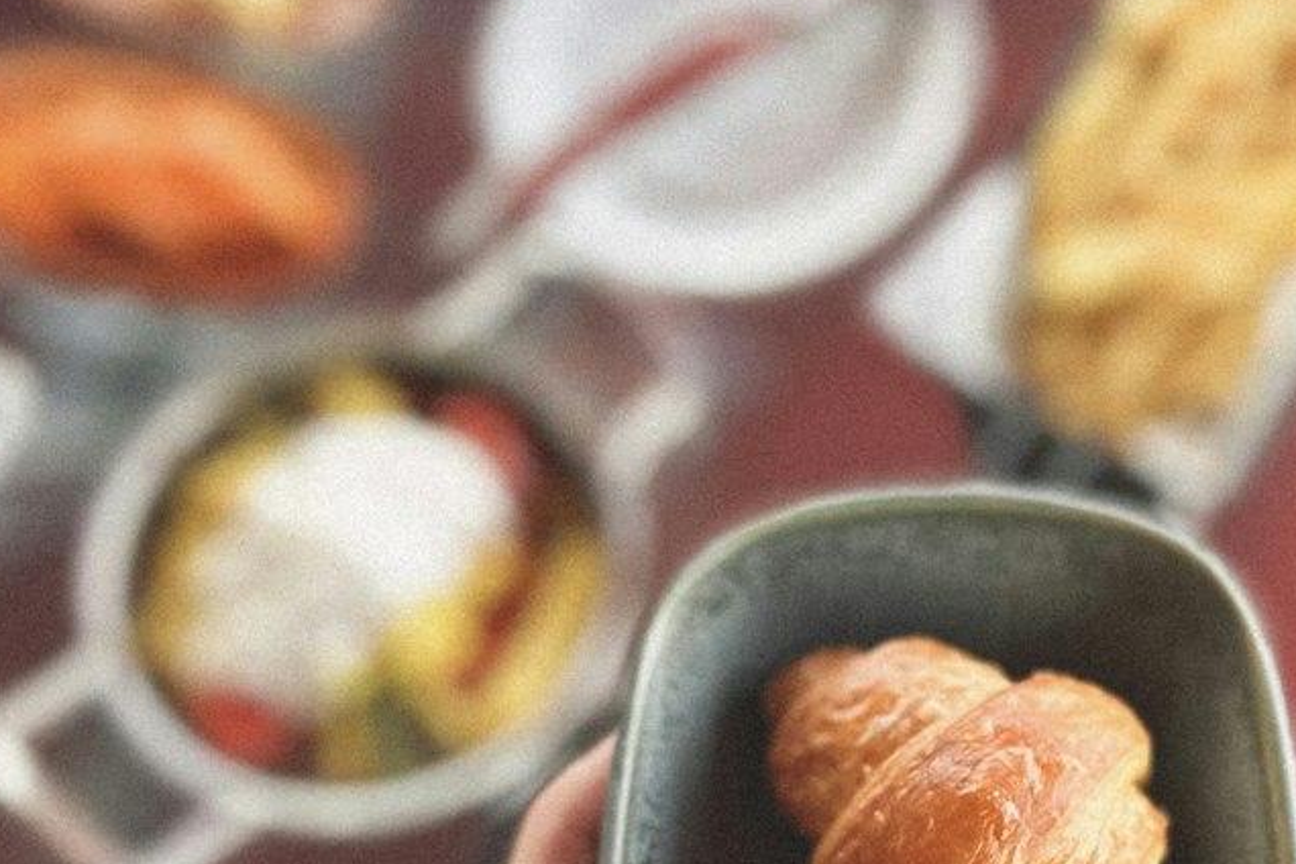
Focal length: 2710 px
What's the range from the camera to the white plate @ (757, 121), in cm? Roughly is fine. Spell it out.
seventy-six centimetres
